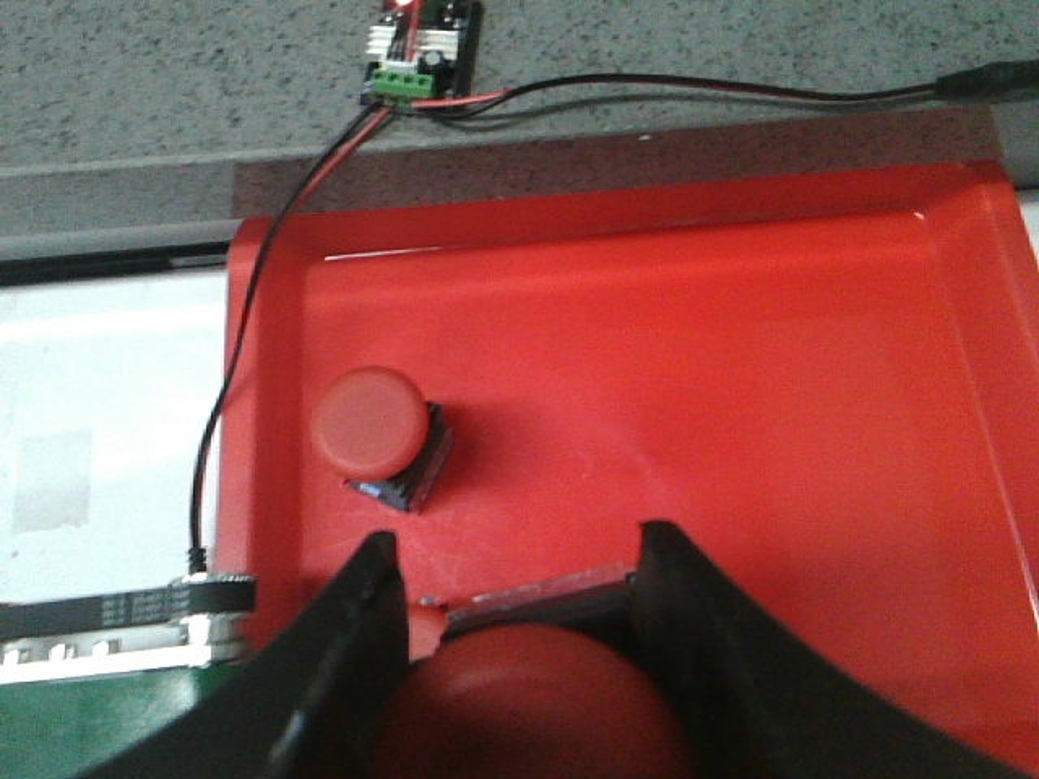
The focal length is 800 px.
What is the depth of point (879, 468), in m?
0.325
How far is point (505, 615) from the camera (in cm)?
10.5
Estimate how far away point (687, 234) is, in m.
0.359
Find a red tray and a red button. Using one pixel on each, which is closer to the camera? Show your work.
Red tray: at (784, 365), depth ≈ 34.0 cm
Red button: at (369, 426), depth ≈ 25.9 cm
Comparison: 25.9 < 34.0
Closer to the camera: red button
